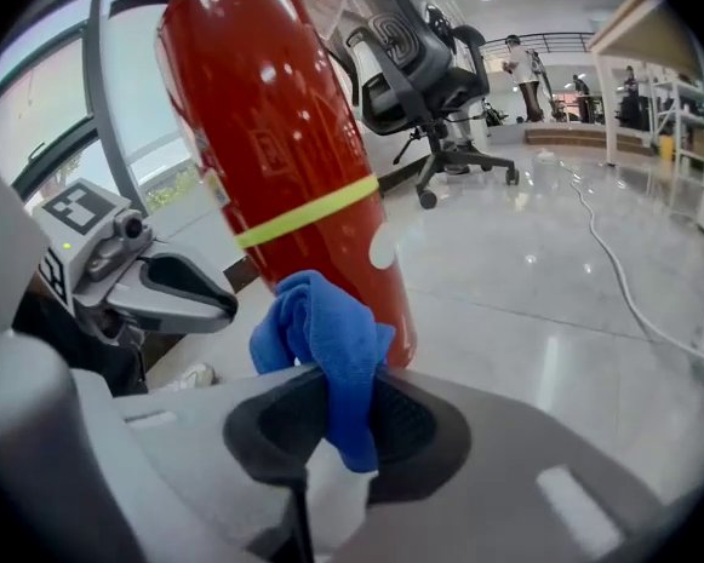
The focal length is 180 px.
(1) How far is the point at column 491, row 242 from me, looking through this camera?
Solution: 0.324 m from the camera.
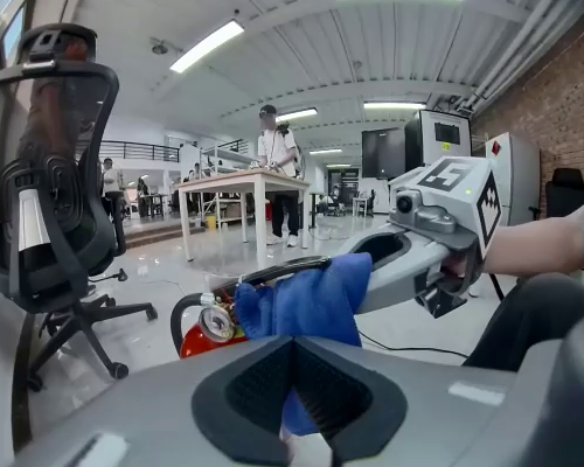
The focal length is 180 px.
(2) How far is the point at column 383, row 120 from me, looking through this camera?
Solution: 4.022 m from the camera.
